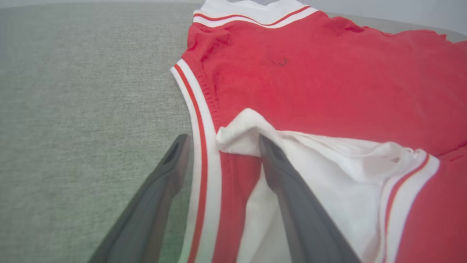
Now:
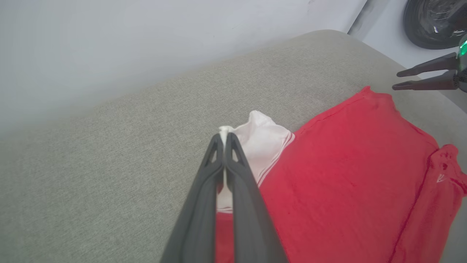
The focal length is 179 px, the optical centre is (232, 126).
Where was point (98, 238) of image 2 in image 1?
[154, 95]
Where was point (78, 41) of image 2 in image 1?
out of view
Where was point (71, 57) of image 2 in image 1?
out of view
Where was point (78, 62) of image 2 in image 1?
out of view
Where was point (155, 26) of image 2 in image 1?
out of view
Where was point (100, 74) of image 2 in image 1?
out of view
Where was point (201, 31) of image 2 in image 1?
out of view
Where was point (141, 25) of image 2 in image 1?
out of view
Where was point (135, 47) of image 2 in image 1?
out of view
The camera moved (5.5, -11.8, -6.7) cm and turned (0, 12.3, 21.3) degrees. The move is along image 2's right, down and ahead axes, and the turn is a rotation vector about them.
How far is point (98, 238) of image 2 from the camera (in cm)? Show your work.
In image 1: (154, 95)
Lens distortion: too large to triangulate
Depth ≈ 18.9 cm
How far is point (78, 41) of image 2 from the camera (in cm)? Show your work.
In image 1: out of view, so can't triangulate
Depth ≈ 35.1 cm
